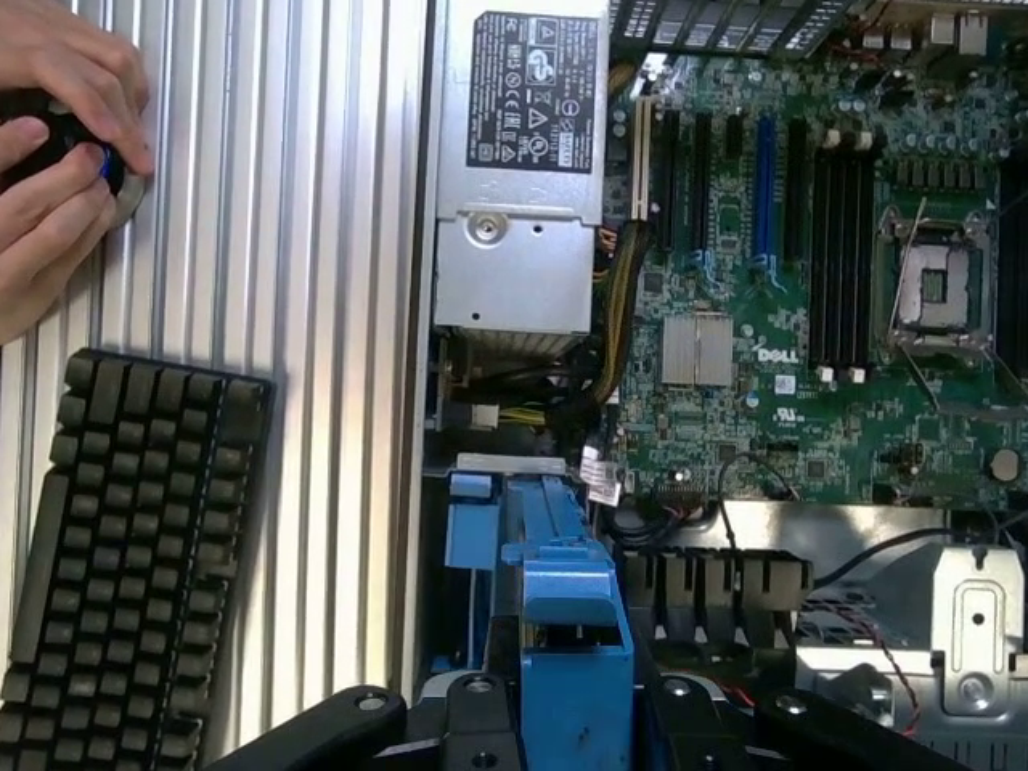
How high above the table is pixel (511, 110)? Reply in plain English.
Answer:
It's 17.1 cm up.
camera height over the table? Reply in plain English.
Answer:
The camera is at 41.9 cm.
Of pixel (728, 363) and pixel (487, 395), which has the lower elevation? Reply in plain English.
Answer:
It's pixel (728, 363).
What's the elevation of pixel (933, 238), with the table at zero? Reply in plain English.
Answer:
It's 3.3 cm up.
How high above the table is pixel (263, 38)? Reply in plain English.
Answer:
It's 0.0 cm up.
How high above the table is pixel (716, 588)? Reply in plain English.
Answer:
Its height is 10.2 cm.
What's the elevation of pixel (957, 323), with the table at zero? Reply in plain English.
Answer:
Its height is 3.4 cm.
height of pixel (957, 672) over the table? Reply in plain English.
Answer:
Its height is 11.1 cm.
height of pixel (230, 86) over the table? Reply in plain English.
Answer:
Its height is 0.0 cm.
